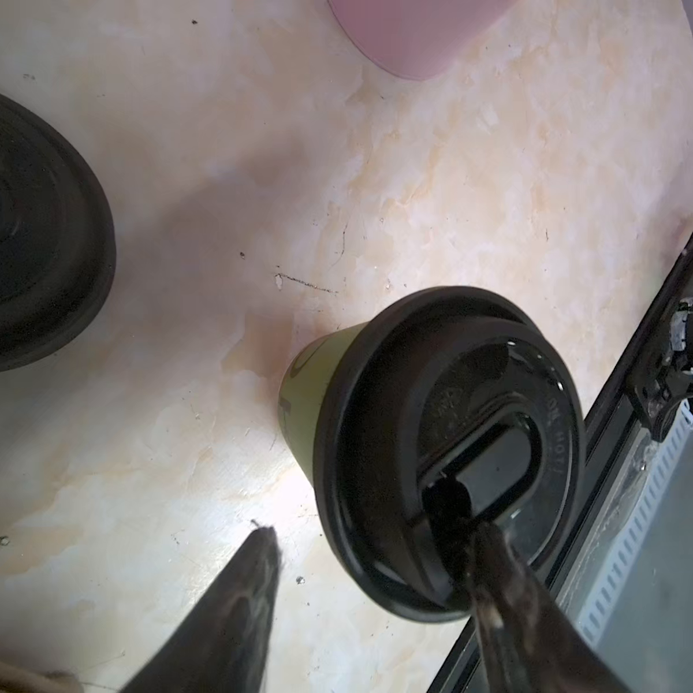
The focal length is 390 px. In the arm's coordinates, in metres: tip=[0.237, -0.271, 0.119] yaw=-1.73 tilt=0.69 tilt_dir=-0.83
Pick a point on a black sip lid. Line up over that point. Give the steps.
Black sip lid: at (446, 449)
Going straight down, the gripper lands at: (368, 554)
Error right in the image ~ 0.017 m
Error up in the image ~ 0.024 m
Image right, in the arm's axes = (cos(yaw), sin(yaw)) = (cos(-1.73), sin(-1.73)) = (-0.159, -0.987)
Image up, in the arm's axes = (-sin(yaw), cos(yaw)) = (0.987, -0.159)
Move = error right * image right + error up * image up = 0.017 * (-0.159, -0.987) + 0.024 * (0.987, -0.159) = (0.021, -0.021) m
Target = tip + move = (0.237, -0.271) + (0.021, -0.021) = (0.258, -0.292) m
Distance to move = sqrt(0.021**2 + (-0.021)**2) = 0.030 m
Lined up before the move (within 0.02 m)? 0.030 >= 0.02, so no
